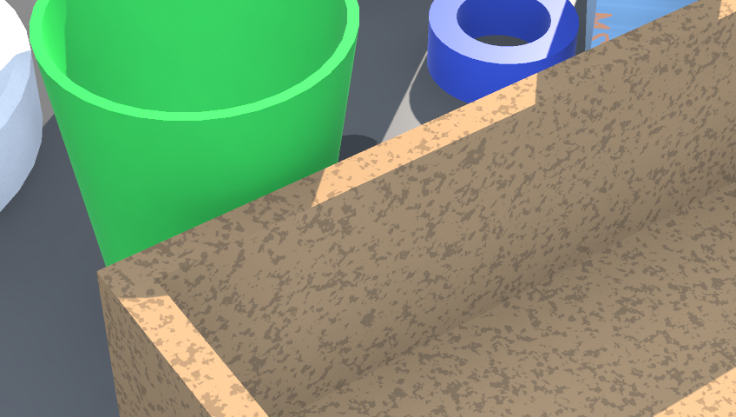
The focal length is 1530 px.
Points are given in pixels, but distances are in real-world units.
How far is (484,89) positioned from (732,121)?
87 mm

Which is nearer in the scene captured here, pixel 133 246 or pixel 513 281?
pixel 133 246

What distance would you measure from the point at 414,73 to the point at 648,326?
0.136 metres

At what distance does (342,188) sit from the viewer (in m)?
0.372

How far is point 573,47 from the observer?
1.683 ft

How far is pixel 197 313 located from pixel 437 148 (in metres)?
0.072

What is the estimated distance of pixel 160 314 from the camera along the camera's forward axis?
1.119 feet

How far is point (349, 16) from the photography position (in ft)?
1.246

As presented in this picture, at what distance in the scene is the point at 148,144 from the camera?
0.358 metres

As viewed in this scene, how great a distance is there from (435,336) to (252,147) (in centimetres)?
9.8

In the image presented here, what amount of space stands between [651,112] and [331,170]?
0.347 feet

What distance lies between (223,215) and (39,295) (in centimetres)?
10.7

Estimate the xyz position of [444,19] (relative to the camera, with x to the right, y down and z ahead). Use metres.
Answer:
(0.026, -0.064, 0.517)

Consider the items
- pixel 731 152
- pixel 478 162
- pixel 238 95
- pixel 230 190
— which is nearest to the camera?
pixel 230 190

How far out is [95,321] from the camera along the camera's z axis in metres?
0.441

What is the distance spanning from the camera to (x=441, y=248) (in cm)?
40.9

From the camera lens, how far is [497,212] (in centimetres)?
41.5

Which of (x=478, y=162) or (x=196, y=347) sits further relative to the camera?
(x=478, y=162)

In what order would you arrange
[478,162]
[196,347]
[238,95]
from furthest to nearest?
[238,95], [478,162], [196,347]

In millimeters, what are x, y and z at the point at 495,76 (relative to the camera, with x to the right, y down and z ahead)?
(42, -43, 503)

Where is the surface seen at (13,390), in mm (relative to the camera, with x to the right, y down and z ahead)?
(-98, 50, 422)

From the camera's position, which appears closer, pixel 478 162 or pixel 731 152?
pixel 478 162

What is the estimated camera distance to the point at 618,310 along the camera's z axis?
441mm
